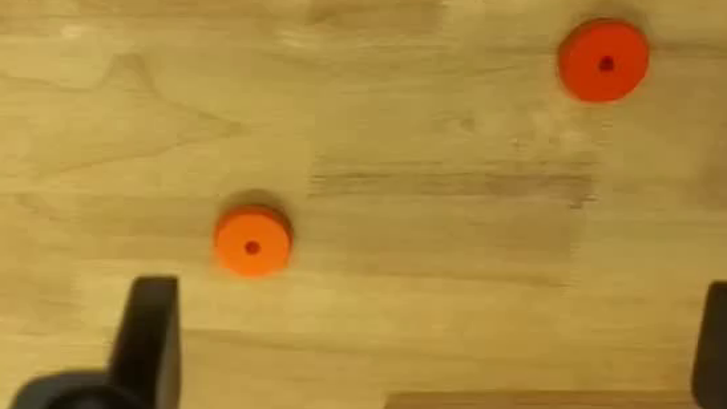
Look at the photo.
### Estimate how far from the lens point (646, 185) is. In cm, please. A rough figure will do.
Point (646, 185) sits about 48 centimeters away.

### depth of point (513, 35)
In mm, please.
Around 432 millimeters.

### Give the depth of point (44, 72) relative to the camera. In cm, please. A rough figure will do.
The depth is 42 centimeters.

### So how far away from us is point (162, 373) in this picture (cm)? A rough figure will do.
13 centimeters from the camera.

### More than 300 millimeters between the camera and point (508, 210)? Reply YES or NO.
YES

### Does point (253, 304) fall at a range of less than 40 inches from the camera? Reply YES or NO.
YES

